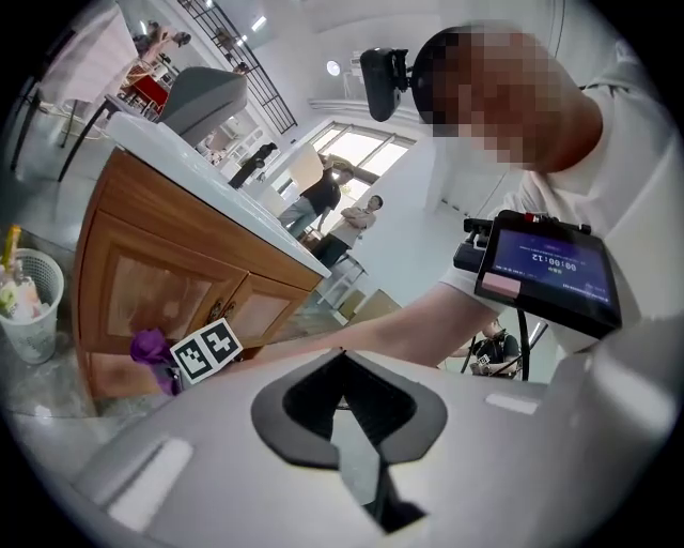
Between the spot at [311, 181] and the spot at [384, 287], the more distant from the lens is the spot at [311, 181].
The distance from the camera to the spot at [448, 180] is 6.7 feet.
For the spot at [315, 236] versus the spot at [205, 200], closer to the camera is the spot at [205, 200].
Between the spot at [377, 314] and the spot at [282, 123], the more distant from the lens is the spot at [282, 123].
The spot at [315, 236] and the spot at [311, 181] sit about 4.7 feet from each other.
